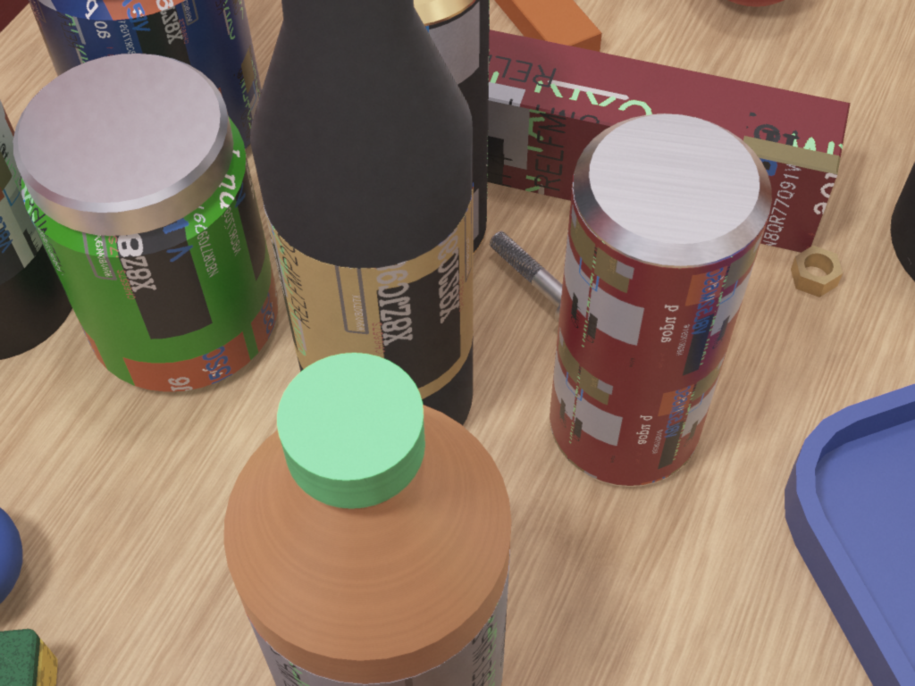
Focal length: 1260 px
<question>Camera distance of the can seen at (x=651, y=291)?</question>
<answer>Maybe 333 mm.</answer>
<question>Camera distance of the jar seen at (x=149, y=219)?</question>
<answer>Maybe 375 mm.</answer>
<question>Camera distance of the bottle seen at (x=371, y=537)?</question>
<answer>Maybe 268 mm.</answer>
<question>Camera distance of the nut seen at (x=820, y=262)?</question>
<answer>Maybe 480 mm.</answer>
<question>Camera distance of the point at (x=520, y=55)?</question>
<answer>Maybe 479 mm.</answer>
<question>Camera distance of the point at (x=291, y=36)?</question>
<answer>Maybe 300 mm.</answer>
<question>Is the point at (x=577, y=57) more in the foreground than the point at (x=414, y=213)?</question>
<answer>No</answer>
